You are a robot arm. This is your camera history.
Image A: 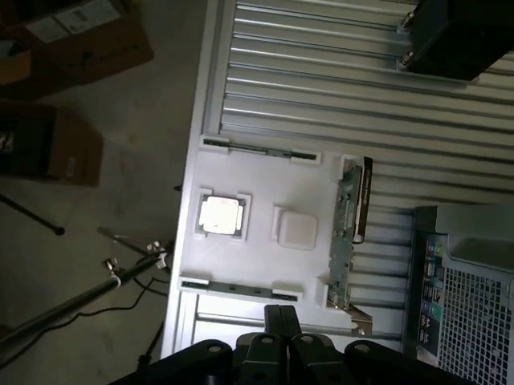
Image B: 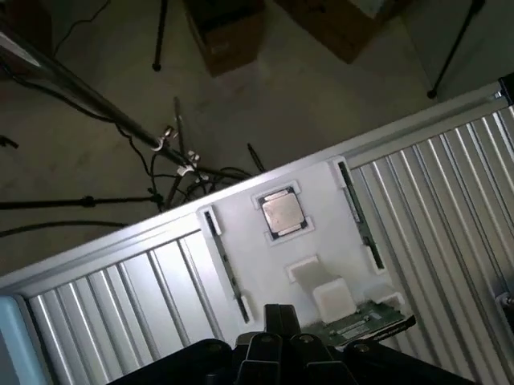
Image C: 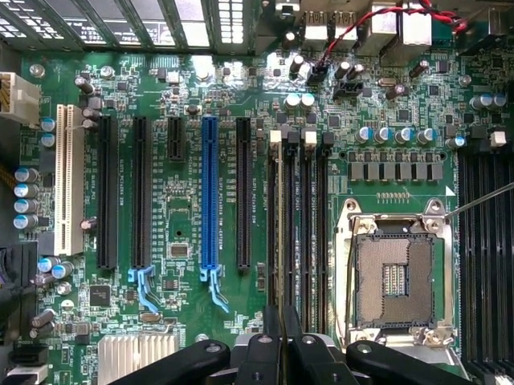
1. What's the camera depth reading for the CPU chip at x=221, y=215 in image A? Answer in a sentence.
The depth of the CPU chip at x=221, y=215 in image A is 0.372 m.
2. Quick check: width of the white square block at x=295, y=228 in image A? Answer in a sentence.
The width across the white square block at x=295, y=228 in image A works out to 0.029 m.
